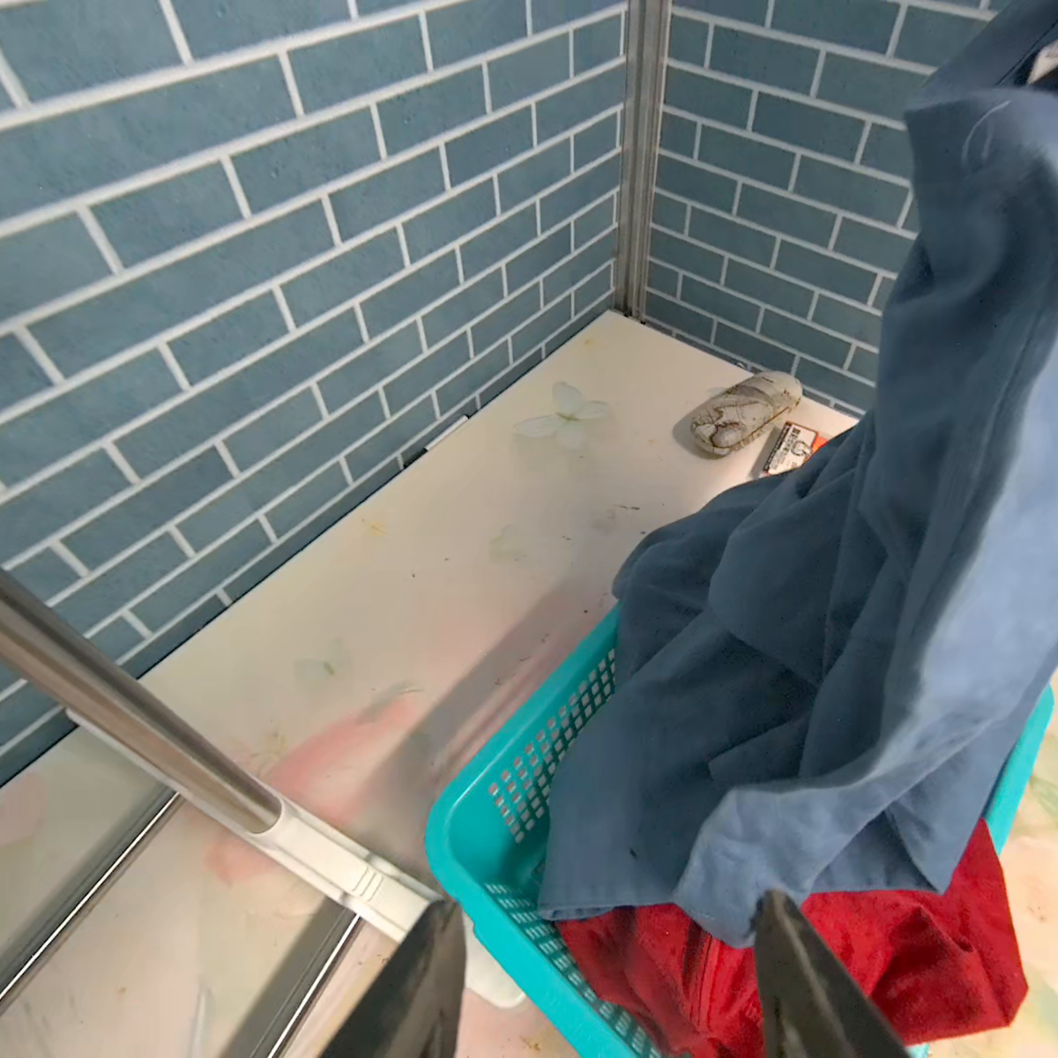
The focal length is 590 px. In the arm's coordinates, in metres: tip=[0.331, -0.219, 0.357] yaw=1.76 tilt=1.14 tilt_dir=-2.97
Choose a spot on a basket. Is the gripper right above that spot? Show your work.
Basket: pixel (475, 825)
Where the gripper would land: (591, 1013)
Error right in the image ≈ -0.070 m
Error up in the image ≈ 0.088 m
Image right, in the arm's axes = (cos(yaw), sin(yaw)) = (cos(1.76), sin(1.76)) = (-0.188, 0.982)
Image up, in the arm's axes = (-sin(yaw), cos(yaw)) = (-0.982, -0.188)
Move = error right × image right + error up × image up = -0.070 × (-0.188, 0.982) + 0.088 × (-0.982, -0.188) = (-0.073, -0.085) m
Goal = tip + move = (0.331, -0.219) + (-0.073, -0.085) = (0.258, -0.304) m
Distance to move = √((-0.073)² + (-0.085)²) = 0.112 m
Lined up (within 0.02 m)? 0.112 ≥ 0.02, so no
